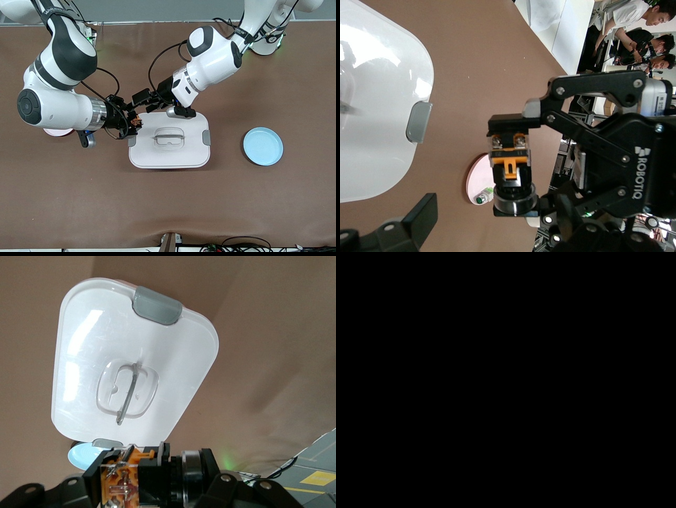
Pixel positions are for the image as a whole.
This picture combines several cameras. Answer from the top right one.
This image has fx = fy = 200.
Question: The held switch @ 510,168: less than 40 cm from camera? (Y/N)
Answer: Y

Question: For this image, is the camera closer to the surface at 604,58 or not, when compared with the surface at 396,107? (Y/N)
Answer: N

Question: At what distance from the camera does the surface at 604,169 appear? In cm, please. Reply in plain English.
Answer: Looks like 17 cm.

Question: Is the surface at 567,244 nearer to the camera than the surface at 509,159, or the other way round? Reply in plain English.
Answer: That's the surface at 567,244.

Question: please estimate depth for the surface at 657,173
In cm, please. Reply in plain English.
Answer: Close to 16 cm.

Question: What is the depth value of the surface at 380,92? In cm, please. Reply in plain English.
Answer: The surface at 380,92 sits about 26 cm away.

